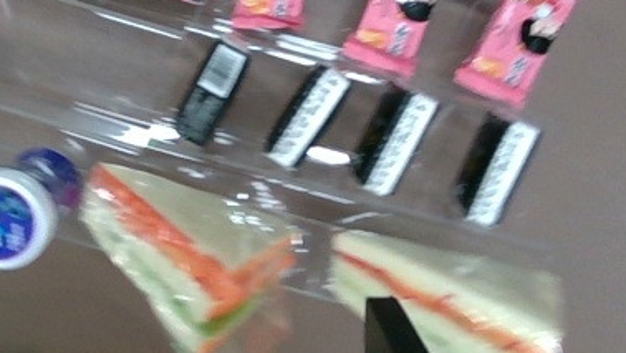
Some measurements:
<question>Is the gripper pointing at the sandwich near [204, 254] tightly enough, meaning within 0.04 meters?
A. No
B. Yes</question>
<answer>A</answer>
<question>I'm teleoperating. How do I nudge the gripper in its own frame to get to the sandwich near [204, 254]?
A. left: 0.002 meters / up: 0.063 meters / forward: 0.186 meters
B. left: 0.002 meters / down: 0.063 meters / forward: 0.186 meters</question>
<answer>B</answer>
